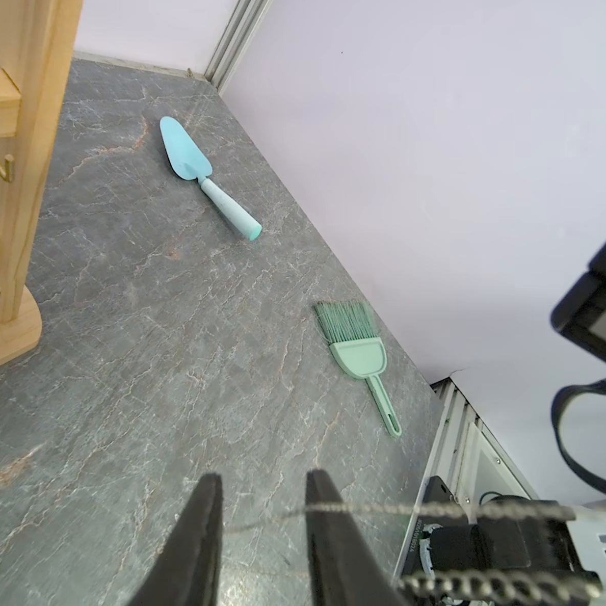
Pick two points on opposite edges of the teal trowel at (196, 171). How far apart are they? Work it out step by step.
Physical span ≈ 19.2 cm
Edge pixels: (160, 125), (250, 240)
Apparent span = √((250 − 160)² + (240 − 125)²) = 146 px
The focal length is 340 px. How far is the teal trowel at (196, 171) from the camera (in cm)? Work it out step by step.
Depth = focal length × physical span / apparent span = 340 × 19.2 / 146 = 44.7 cm
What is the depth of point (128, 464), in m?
0.267
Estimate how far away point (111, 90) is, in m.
0.479
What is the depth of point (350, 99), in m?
0.587
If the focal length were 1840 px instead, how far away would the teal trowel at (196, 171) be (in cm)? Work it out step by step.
Depth = focal length × physical span / apparent span = 1840 × 19.2 / 146 = 242.0 cm
